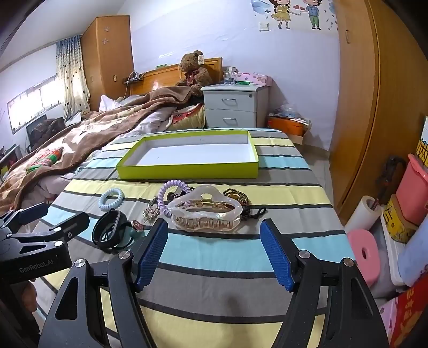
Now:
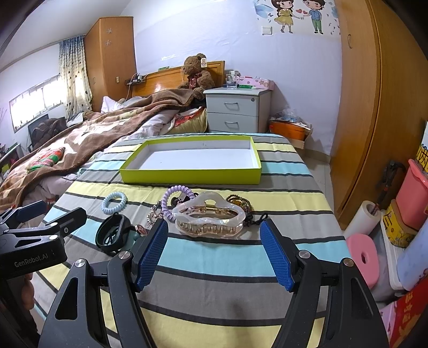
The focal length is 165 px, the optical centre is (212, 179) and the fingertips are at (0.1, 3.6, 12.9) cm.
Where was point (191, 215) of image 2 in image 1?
[187, 209]
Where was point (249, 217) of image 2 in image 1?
[246, 211]
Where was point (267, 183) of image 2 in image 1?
[265, 177]
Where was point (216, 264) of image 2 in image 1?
[213, 259]
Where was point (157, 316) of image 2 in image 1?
[154, 313]
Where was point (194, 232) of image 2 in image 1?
[190, 227]
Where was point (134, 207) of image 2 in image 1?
[131, 203]
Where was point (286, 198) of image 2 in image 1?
[285, 192]
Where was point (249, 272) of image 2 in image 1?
[248, 268]
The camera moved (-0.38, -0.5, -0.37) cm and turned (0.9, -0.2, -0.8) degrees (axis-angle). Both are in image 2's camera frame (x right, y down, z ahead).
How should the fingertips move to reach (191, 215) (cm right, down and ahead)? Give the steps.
Same point in image 1: (187, 209)
Lens distortion: small
With the camera's turn undone = (187, 209) rotated by (-0.9, 0.2, 0.8) degrees = (187, 211)
Disparity in x = 187 - 191 = -4 px, too small to triangulate
Depth: about 20.0 cm
Right of the camera: about -2.7 cm
Down from the camera: about 4.4 cm
Offset = (right, down, depth) - fingertips = (-2.7, 4.4, 20.0) - (0.1, 3.6, 12.9) = (-2.8, 0.8, 7.1) cm
Between the fingers? no
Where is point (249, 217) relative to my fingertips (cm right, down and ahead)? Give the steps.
Same point in image 1: (246, 211)
Lens distortion: small
With the camera's turn undone = (246, 211) rotated by (-0.9, 0.2, 0.8) degrees = (246, 214)
Disparity in x = 246 - 249 = -3 px, too small to triangulate
Depth: about 21.8 cm
Right of the camera = (x - centre x) * depth / focal length = (249 - 212) * 21.8 / 165 = 4.9 cm
Down from the camera = (y - centre y) * depth / focal length = (217 - 179) * 21.8 / 165 = 5.0 cm
Offset = (right, down, depth) - fingertips = (4.9, 5.0, 21.8) - (0.1, 3.6, 12.9) = (4.8, 1.4, 8.9) cm
Between the fingers? no
